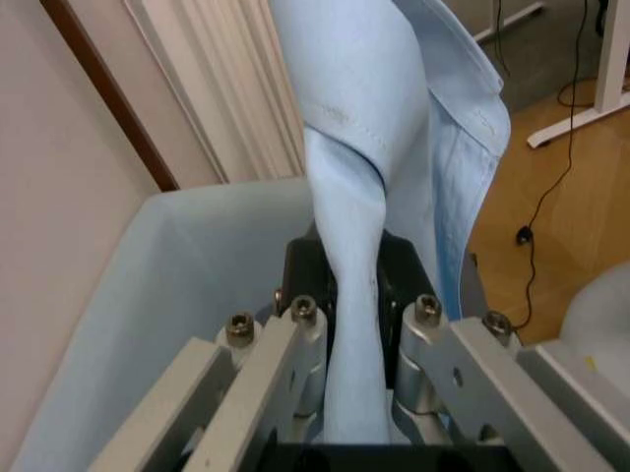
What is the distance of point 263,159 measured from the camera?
1.326 metres

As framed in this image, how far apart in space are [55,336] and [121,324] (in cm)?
9.5

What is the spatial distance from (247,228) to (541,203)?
3.763ft

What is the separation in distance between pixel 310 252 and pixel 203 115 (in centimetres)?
122.1

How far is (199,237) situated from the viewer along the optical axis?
2.616ft

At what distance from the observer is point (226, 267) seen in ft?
2.733

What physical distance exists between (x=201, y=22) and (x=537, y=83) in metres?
1.638

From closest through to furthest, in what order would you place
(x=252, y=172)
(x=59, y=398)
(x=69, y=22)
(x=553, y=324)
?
(x=59, y=398), (x=69, y=22), (x=553, y=324), (x=252, y=172)

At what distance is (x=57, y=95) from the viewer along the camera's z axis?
25.59 inches

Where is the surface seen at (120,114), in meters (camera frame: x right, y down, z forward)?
(-0.468, -0.225, 0.771)

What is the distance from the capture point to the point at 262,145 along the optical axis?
1.297 metres

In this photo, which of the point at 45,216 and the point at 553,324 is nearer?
the point at 45,216

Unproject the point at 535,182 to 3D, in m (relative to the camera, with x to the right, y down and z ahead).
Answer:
(0.916, -0.169, 1.292)

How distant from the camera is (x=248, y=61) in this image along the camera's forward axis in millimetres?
1140

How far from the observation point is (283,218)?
0.769 meters

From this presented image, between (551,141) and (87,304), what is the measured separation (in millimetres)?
1724

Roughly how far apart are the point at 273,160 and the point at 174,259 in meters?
0.682

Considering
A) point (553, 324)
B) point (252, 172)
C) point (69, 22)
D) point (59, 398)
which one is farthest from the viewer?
point (252, 172)

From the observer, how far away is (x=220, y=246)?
805 millimetres

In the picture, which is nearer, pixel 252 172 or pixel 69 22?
pixel 69 22

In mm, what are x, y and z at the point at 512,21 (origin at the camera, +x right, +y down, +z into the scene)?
(1305, -1056, 2047)

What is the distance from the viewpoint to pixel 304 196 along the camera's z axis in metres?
0.743

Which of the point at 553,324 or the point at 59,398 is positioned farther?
the point at 553,324
